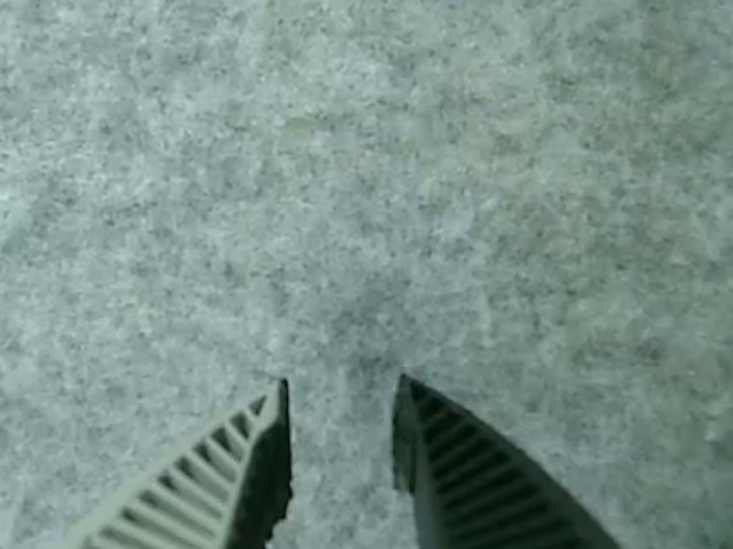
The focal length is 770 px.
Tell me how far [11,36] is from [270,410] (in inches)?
3.75

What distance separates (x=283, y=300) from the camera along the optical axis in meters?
0.150

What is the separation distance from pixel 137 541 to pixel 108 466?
5.9 cm

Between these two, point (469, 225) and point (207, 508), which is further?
point (469, 225)

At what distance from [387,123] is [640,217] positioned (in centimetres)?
5.3

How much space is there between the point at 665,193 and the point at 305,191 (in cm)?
7.1

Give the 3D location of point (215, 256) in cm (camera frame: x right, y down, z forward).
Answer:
(-2.9, -0.3, 15.1)

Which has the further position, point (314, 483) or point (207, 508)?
point (314, 483)

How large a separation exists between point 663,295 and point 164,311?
0.097 m

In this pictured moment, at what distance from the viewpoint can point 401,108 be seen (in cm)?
15.4

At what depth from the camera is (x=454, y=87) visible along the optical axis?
0.155m

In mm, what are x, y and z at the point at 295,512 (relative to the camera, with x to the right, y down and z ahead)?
(-13, 45, 146)

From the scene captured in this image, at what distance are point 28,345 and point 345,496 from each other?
6.7cm

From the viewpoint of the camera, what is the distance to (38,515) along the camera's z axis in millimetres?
146

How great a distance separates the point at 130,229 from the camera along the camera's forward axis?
15.1 centimetres

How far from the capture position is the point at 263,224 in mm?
151

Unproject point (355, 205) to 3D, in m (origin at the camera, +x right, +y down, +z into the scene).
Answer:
(-0.002, -0.014, 0.152)

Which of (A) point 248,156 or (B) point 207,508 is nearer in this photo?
(B) point 207,508

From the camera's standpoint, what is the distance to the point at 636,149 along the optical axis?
0.156 metres

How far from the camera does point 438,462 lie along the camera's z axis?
0.108m

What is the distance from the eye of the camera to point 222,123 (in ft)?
0.503
